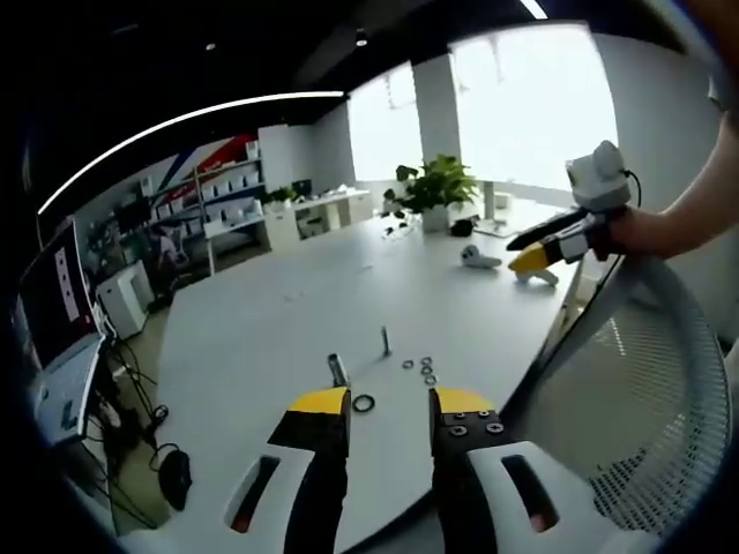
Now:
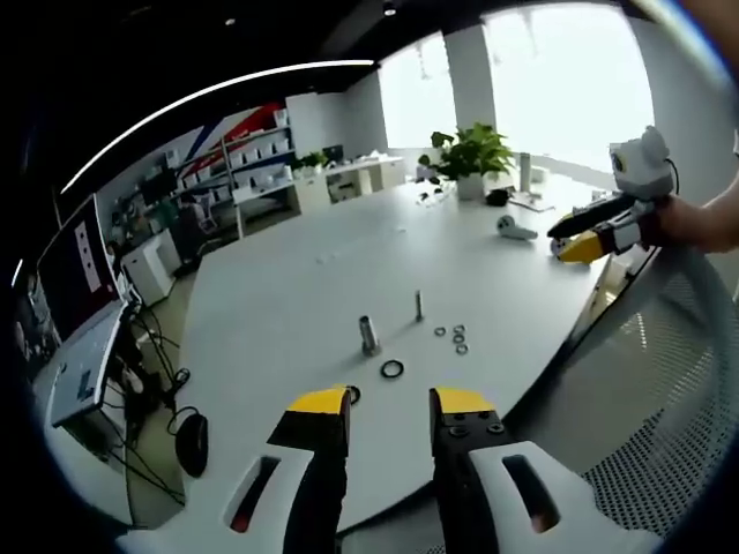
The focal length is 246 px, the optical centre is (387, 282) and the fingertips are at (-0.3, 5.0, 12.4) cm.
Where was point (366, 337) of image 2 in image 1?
[336, 374]
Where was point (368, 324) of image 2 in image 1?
[337, 362]
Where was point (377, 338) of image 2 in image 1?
[346, 375]
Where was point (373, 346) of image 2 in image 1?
[344, 383]
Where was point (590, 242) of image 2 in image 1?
[536, 253]
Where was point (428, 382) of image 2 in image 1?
[401, 413]
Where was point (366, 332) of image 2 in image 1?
[336, 370]
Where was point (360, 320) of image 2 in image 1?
[329, 358]
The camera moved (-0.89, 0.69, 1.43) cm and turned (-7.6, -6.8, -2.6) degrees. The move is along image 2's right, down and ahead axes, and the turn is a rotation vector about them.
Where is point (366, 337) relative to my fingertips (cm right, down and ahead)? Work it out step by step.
Same point in image 1: (336, 374)
Lens distortion: small
Corrected for the turn = (336, 374) rotated by (7.6, 6.8, 2.6) degrees = (364, 335)
Disparity in x = 364 - 366 = -2 px, too small to triangulate
Estimated depth ≈ 34.8 cm
Right of the camera ≈ -3.0 cm
Down from the camera ≈ 8.0 cm
Offset = (right, down, depth) - fingertips = (-3.0, 8.0, 34.8) - (-0.3, 5.0, 12.4) = (-2.7, 3.0, 22.4) cm
Is that point where the fingertips would close? no
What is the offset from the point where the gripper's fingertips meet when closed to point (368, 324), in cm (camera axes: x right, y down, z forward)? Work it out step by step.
Same point in image 1: (337, 362)
Lens distortion: small
Corrected for the turn = (337, 362) rotated by (7.6, 6.8, 2.6) degrees = (365, 325)
Disparity in x = 365 - 368 = -3 px, too small to triangulate
Estimated depth ≈ 33.8 cm
Right of the camera ≈ -2.6 cm
Down from the camera ≈ 6.0 cm
Offset = (right, down, depth) - fingertips = (-2.6, 6.0, 33.8) - (-0.3, 5.0, 12.4) = (-2.3, 1.0, 21.4) cm
Is that point where the fingertips would close? no
